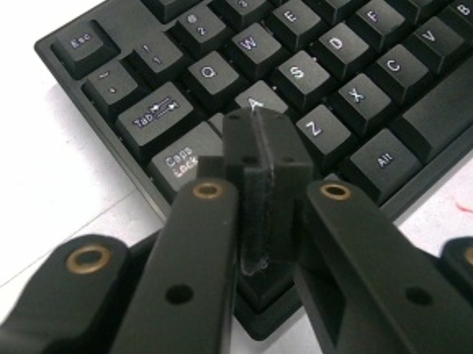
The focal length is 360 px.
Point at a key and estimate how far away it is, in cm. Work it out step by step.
Pixel: (380, 167)
Opposite edges: (362, 146), (399, 187)
Size in pixels = √((399 − 362)² + (187 − 146)²) = 55 px
True size ≈ 1.7 cm
Depth = focal length × true size ÷ size in pixels = 360 × 1.7 ÷ 55 = 11.1 cm
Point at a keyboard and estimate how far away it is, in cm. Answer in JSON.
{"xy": [396, 61], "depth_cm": 12.1}
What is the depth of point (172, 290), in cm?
5.4
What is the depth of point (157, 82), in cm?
12.1
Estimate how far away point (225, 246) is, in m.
0.06
